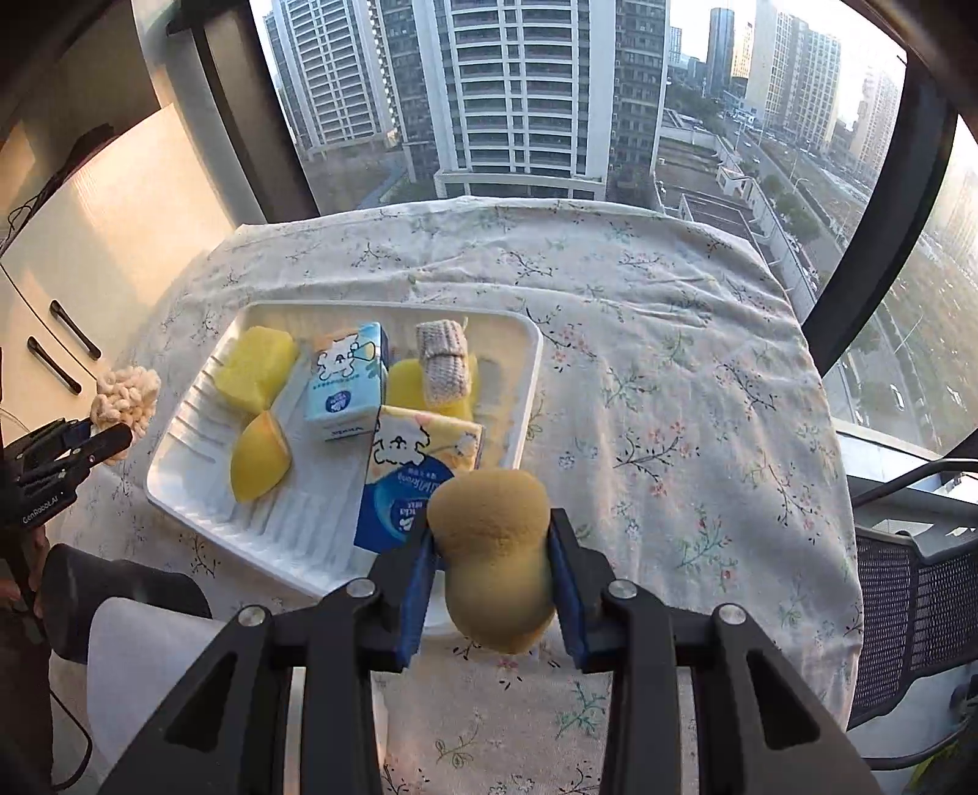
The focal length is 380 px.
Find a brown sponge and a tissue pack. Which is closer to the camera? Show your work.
Brown sponge: pixel (492, 551), depth: about 9.7 cm
Tissue pack: pixel (416, 484), depth: about 17.1 cm
Comparison: 9.7 < 17.1
Answer: brown sponge
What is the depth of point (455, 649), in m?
0.17
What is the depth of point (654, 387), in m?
0.24
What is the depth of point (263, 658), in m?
0.05
